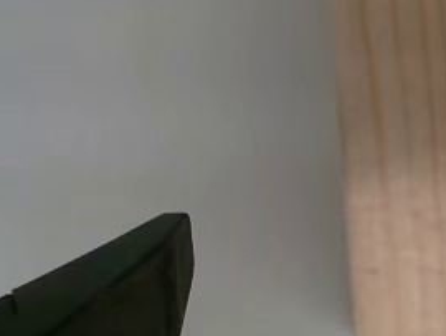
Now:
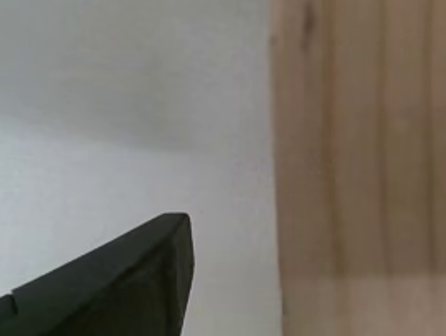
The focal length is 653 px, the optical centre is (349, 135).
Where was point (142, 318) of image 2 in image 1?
on the gripper
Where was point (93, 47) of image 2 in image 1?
out of view
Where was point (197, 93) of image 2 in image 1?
[249, 24]
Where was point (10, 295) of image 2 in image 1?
on the gripper
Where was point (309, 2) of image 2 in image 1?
out of view
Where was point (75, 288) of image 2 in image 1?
on the gripper
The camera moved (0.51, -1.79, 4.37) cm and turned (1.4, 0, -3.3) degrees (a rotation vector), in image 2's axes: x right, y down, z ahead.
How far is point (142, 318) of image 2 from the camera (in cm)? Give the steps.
In image 1: it moves with the camera, so can't triangulate
Estimated depth ≈ 8.7 cm
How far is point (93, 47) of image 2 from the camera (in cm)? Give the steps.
In image 1: out of view, so can't triangulate
Estimated depth ≈ 12.5 cm
